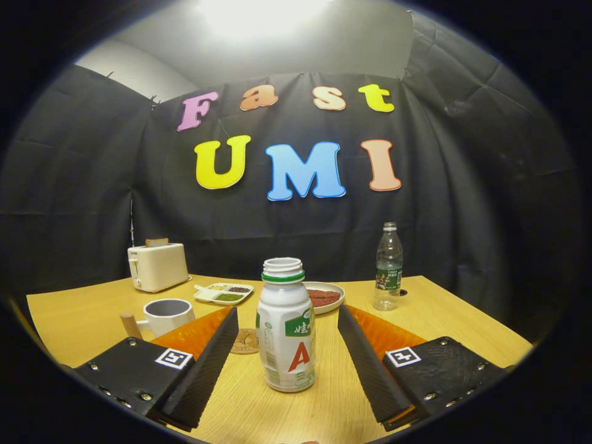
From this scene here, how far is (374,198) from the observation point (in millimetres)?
812

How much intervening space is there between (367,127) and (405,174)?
311 millimetres

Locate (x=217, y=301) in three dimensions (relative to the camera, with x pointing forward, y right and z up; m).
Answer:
(0.472, -0.208, -0.244)

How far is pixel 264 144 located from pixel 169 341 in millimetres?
945

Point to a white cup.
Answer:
(168,314)

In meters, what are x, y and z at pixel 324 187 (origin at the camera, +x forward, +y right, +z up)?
(0.837, 0.119, 0.166)

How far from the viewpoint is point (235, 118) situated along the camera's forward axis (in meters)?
0.91

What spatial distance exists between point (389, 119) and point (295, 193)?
66.2 centimetres

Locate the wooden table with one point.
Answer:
(76, 314)

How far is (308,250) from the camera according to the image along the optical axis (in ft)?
2.75

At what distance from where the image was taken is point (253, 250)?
34.09 inches

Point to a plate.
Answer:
[324, 297]

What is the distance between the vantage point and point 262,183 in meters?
0.87

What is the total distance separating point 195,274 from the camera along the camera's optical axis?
2.946 feet

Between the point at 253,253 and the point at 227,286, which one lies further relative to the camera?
the point at 253,253

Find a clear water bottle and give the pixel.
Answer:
[388, 266]

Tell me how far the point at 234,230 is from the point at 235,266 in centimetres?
18.9

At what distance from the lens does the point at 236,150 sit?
0.89m

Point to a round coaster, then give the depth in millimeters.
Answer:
[246,341], 295 millimeters

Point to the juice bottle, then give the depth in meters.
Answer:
(285, 327), 0.144 meters

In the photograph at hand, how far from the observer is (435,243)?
74.0cm
